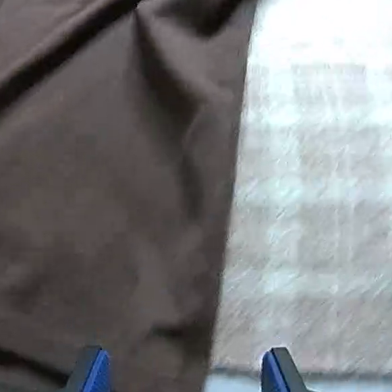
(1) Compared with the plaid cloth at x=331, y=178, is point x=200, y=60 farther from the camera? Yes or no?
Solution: yes
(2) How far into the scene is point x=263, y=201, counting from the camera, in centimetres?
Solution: 18 cm
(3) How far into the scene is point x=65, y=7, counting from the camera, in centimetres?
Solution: 27 cm
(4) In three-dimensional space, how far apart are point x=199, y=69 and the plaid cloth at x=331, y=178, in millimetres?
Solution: 86 mm
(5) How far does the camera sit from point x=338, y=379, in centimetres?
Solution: 14 cm
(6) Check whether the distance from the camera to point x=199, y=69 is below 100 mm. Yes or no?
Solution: no
